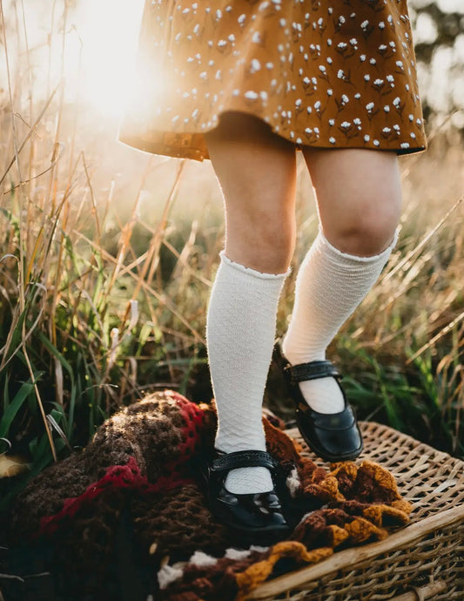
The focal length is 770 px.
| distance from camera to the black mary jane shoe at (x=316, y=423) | 83.0 cm. |
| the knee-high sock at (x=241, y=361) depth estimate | 73.2 cm. |
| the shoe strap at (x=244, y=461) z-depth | 73.1 cm. |
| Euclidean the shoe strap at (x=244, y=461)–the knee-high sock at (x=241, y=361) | 9.4 cm. |
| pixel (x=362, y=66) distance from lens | 70.3 cm. |
